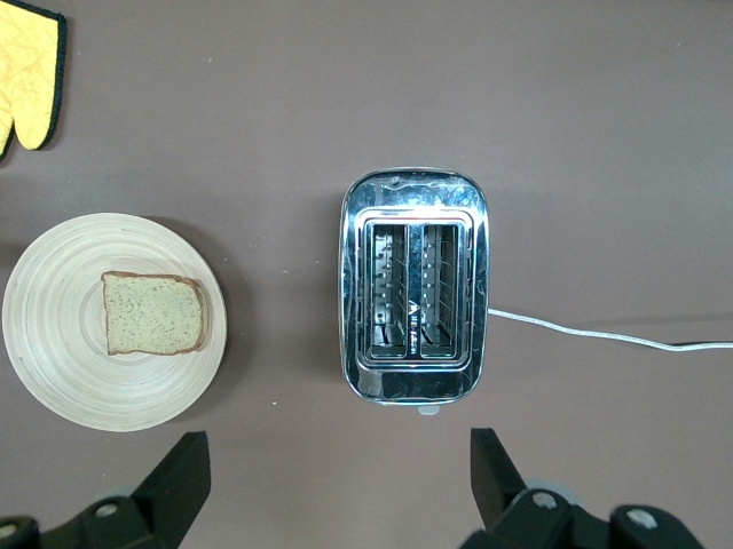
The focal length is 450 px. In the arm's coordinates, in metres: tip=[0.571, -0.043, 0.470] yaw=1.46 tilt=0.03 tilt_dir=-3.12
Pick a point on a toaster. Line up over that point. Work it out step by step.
Toaster: at (414, 246)
Going straight down, the gripper lands at: (357, 308)
Error right in the image: about 0.059 m
Error up in the image: about 0.063 m
Image right, in the arm's axes = (cos(yaw), sin(yaw)) = (cos(1.46), sin(1.46)) = (0.111, 0.994)
Image up, in the arm's axes = (-sin(yaw), cos(yaw)) = (-0.994, 0.111)
Move = error right * image right + error up * image up = 0.059 * (0.111, 0.994) + 0.063 * (-0.994, 0.111) = (-0.056, 0.066) m
Goal = tip + move = (0.571, -0.043) + (-0.056, 0.066) = (0.515, 0.023) m
Distance to move = sqrt((-0.056)^2 + 0.066^2) = 0.087 m
Lined up before the move (within 0.02 m)? 0.087 >= 0.02, so no
